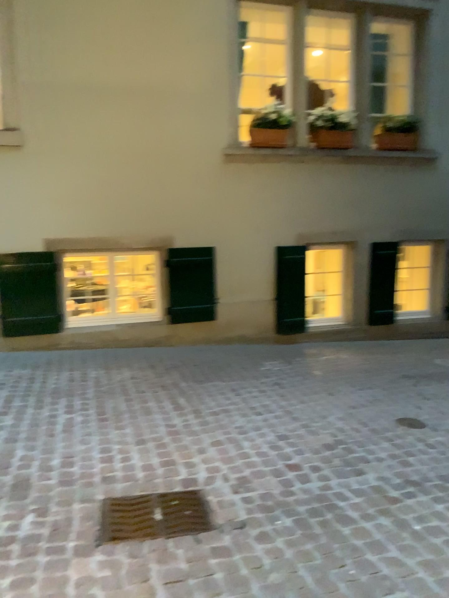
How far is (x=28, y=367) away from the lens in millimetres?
4375

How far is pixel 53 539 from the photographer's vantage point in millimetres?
2041

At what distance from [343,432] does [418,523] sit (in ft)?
3.34

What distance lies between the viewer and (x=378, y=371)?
4582 millimetres

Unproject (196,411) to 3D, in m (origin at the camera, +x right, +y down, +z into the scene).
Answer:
(-0.19, 0.84, 3.51)

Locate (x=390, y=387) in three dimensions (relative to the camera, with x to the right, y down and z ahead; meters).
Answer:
(1.39, 0.80, 4.13)

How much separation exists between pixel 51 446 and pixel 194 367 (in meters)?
1.84

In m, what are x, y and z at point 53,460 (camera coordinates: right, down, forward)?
(-0.94, 0.93, 2.73)

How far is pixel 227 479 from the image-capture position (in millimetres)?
2604

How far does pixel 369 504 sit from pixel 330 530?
311mm

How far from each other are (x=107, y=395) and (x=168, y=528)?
1.75 metres

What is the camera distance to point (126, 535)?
2.10 meters

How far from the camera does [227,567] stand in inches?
74.4

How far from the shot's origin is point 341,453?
291 cm

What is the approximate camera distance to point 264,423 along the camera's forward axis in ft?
10.9

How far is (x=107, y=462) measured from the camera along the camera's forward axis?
108 inches
